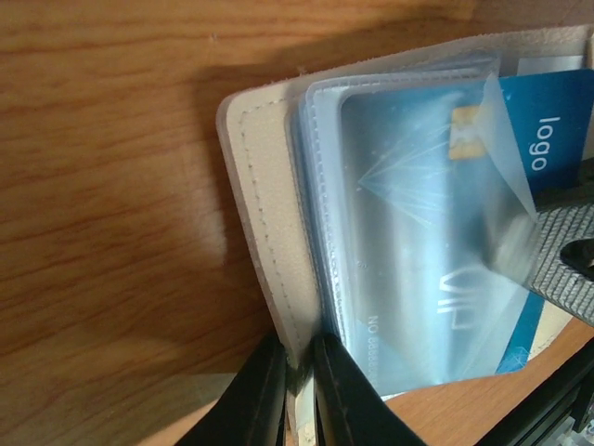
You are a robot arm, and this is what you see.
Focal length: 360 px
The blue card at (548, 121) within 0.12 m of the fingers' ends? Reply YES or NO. YES
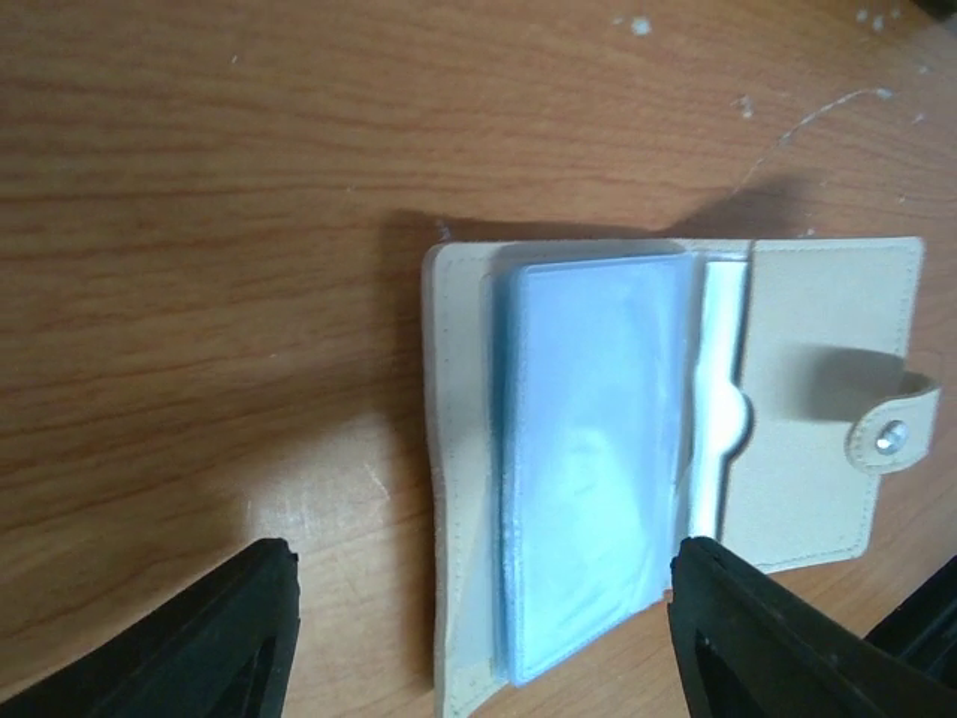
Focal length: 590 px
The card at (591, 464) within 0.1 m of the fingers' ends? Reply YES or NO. YES
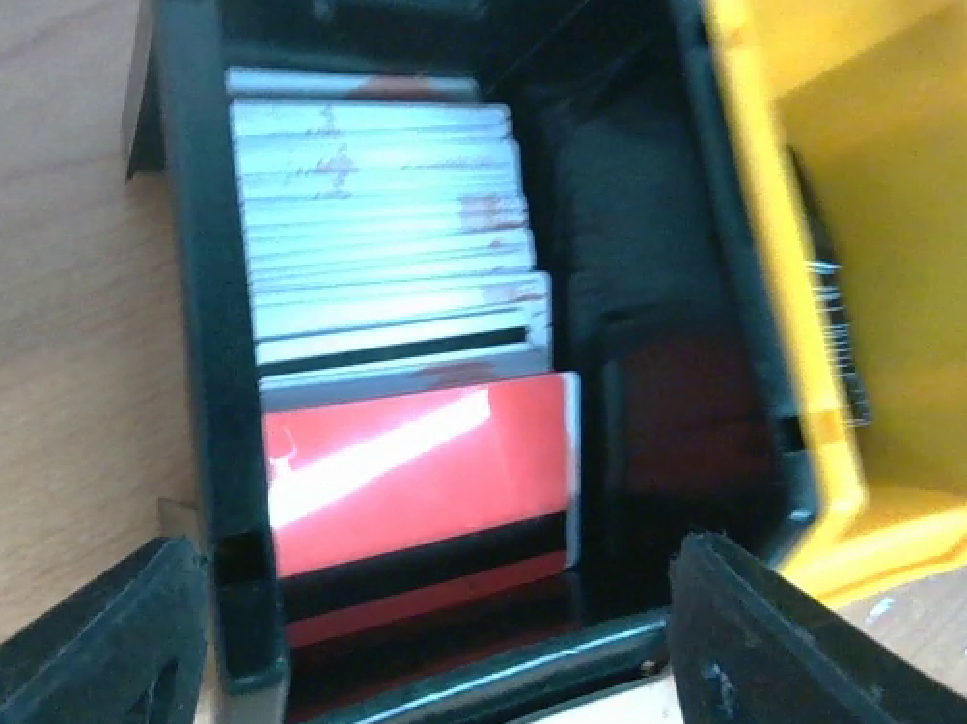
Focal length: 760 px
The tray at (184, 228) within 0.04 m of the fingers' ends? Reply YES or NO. NO
